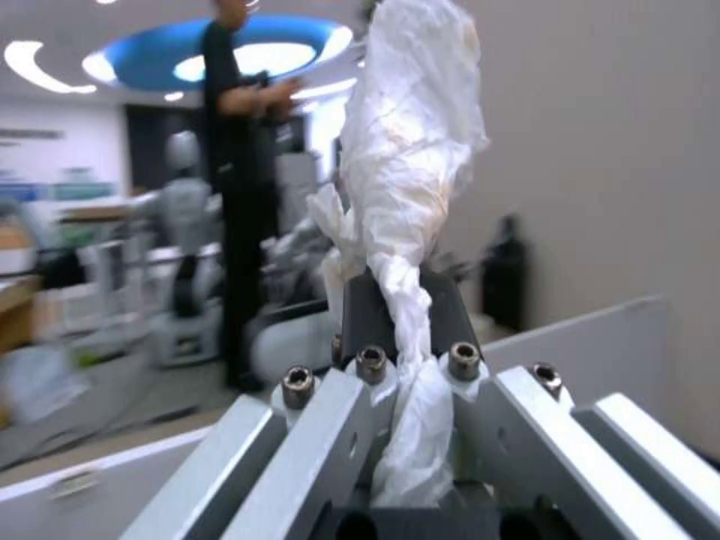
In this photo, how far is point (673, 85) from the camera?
112.3 centimetres

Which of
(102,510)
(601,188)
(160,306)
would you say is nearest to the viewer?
(102,510)

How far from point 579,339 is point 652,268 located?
434 mm

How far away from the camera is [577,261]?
1442 millimetres

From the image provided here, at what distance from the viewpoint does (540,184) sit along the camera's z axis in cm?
155.6

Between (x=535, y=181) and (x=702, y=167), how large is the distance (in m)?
0.56

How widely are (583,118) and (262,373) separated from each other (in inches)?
53.06

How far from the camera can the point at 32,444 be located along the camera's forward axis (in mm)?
1626

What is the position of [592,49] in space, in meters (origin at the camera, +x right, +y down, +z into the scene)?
(0.836, -0.600, 1.318)

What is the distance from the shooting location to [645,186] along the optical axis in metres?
1.21

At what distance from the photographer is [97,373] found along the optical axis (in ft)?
7.59

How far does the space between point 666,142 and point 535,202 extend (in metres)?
0.49

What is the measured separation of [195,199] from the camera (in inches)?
96.91

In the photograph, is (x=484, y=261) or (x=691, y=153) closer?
(x=691, y=153)

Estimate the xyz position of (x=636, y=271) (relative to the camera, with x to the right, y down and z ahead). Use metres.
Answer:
(0.953, 0.005, 1.261)

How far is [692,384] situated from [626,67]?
802mm

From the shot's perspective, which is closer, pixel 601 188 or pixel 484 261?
pixel 601 188

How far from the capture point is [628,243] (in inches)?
50.16

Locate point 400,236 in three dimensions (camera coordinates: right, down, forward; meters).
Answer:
(0.013, -0.009, 0.125)

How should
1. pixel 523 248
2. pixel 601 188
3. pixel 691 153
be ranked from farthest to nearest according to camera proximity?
1. pixel 523 248
2. pixel 601 188
3. pixel 691 153

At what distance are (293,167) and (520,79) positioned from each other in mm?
1598

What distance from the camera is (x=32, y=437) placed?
5.514 feet

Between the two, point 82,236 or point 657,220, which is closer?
point 657,220
